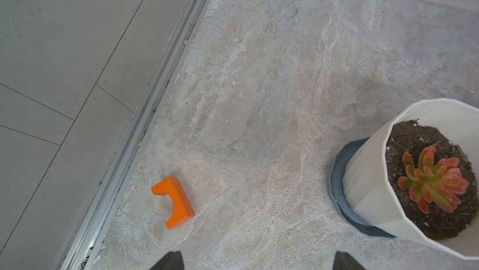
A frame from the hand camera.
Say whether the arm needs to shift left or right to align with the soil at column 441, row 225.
right
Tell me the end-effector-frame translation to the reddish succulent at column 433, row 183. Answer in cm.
right 18.1, down 3.0, forward 10.0
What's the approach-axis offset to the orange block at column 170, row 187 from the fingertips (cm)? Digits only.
15.2
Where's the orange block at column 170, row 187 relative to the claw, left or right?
left
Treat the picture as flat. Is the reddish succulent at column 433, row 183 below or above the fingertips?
above
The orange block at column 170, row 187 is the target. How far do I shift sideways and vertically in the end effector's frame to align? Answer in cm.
left 12.2, down 7.4
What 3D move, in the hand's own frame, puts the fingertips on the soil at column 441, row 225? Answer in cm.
right 19.4, down 7.0, forward 8.5
